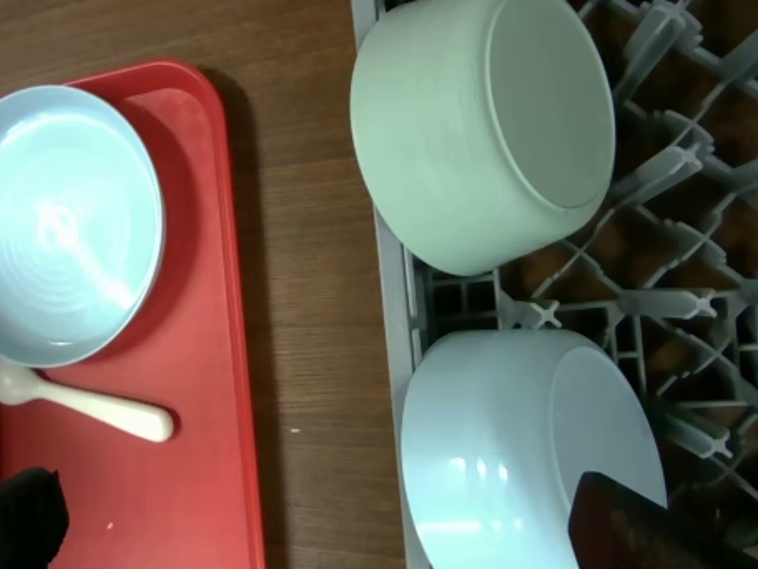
Where does the red tray at column 163, row 538 sit laterally compared with the fingertips? Report lengths in centimeters. Reply in plain English. -> Roughly 9.8 cm left.
Where does the light blue plate at column 49, row 218 sit laterally compared with the fingertips? Report lengths in centimeters. Reply in plain English. -> Roughly 18.4 cm left.
Where does the spoon at column 12, row 383 sit laterally compared with the fingertips? Report lengths in centimeters. Reply in plain English. -> Roughly 20.9 cm left.
What's the approach distance from the fingertips to the red tray at column 163, row 538? Report lengths in centimeters. Reply in plain English. -> Roughly 18.1 cm.
Give me the range from the camera to the light blue plate at column 49, row 218. Report lengths in centimeters. Reply in plain English. -> Roughly 37.1 cm from the viewpoint.
How far forward until the jaws are level with the spoon at column 12, row 383? Report lengths in centimeters. Reply in plain English. -> Around 24.0 cm to go.
